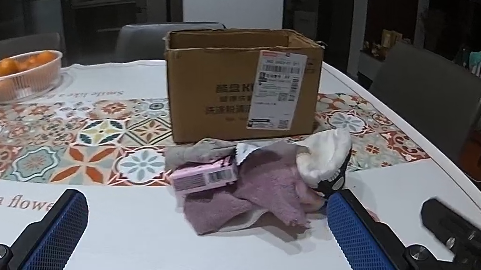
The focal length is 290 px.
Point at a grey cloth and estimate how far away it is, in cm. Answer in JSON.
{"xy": [209, 149], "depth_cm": 31.8}
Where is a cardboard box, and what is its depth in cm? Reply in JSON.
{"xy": [235, 83], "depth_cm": 41.5}
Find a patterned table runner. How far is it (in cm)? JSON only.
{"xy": [101, 142], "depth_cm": 45.9}
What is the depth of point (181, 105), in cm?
42.4
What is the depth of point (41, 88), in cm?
66.7
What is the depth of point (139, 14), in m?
1.854
